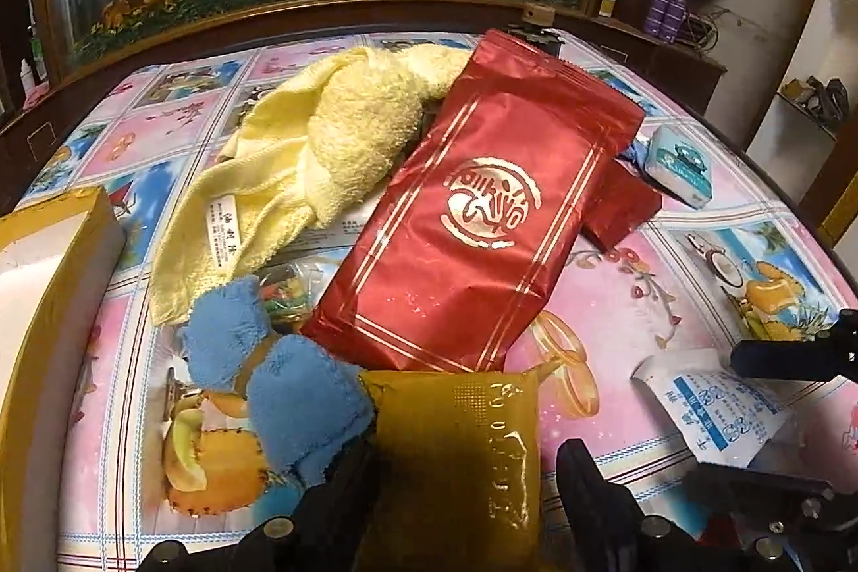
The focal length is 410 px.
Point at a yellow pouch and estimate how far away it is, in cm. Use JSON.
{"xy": [459, 508], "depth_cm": 10.3}
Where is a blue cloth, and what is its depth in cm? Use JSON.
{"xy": [228, 318], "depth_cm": 11.4}
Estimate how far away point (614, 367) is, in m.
0.166
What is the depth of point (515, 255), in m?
0.145
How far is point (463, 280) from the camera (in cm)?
14.3
